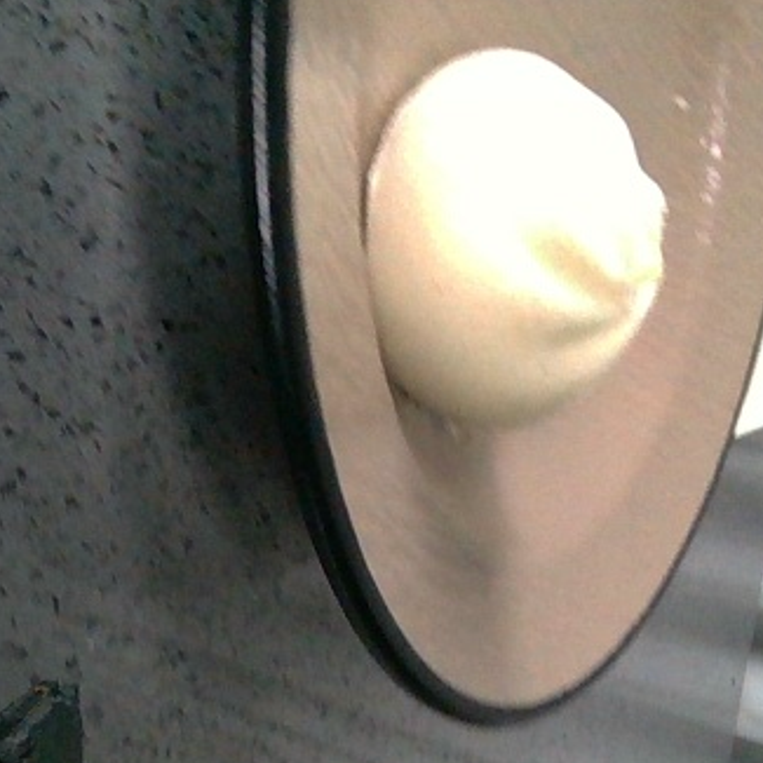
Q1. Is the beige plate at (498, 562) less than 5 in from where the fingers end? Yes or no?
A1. Yes

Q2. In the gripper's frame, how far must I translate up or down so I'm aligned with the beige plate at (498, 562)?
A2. Down: 1.1 in

